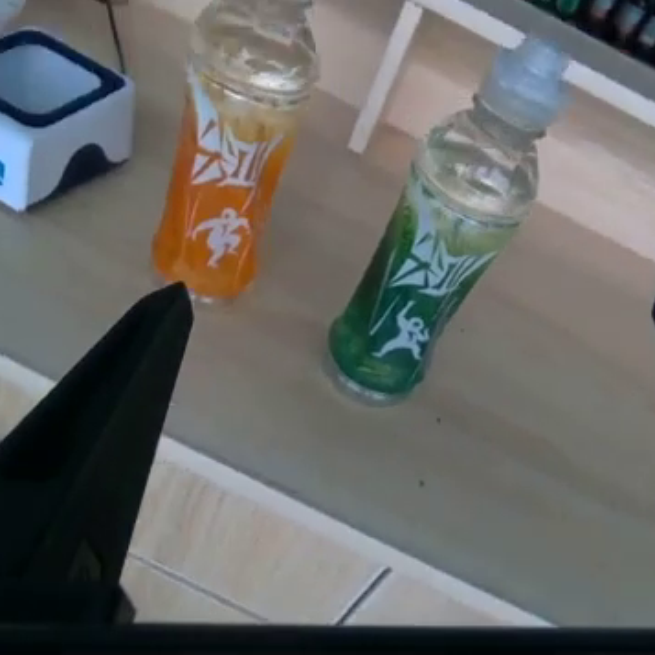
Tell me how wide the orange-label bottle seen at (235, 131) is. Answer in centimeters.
~5.8 cm

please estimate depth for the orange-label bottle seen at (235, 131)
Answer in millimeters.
~310 mm

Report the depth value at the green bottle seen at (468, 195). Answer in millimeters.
~287 mm

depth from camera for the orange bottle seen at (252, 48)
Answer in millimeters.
~287 mm

